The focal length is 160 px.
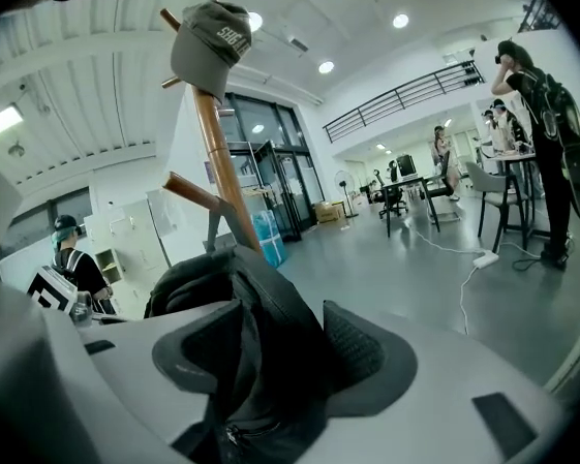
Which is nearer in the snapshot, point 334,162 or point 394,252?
point 394,252

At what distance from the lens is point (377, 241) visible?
218.8cm

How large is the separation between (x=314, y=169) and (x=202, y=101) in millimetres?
5513

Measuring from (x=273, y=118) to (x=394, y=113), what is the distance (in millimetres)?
3885

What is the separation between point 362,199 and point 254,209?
3.960 m

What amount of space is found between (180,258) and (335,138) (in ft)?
20.408

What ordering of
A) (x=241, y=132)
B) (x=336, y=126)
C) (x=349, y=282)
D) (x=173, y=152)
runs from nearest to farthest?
(x=349, y=282), (x=173, y=152), (x=241, y=132), (x=336, y=126)

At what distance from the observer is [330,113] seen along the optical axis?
5.009m

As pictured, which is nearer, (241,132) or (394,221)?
(394,221)

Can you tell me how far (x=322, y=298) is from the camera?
136.7cm

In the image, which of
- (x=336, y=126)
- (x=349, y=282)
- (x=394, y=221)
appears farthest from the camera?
(x=336, y=126)

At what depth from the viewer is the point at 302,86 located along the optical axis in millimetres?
4215

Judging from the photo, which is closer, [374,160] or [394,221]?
[394,221]

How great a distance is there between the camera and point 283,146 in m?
4.257

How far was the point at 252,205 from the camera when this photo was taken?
3392 mm

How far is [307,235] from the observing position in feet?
12.761

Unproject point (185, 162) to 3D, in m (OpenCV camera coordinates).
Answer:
(-1.850, -1.229, 2.279)

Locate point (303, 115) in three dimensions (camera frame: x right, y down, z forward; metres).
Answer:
(0.541, -4.159, 4.754)

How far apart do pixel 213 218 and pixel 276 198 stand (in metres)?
3.544

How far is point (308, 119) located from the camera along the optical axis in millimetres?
4933

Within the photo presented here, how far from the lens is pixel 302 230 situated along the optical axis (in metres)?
4.279

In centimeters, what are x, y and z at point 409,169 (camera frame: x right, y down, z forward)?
(275.5, -136.9, 295.4)

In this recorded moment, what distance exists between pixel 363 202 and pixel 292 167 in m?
2.860
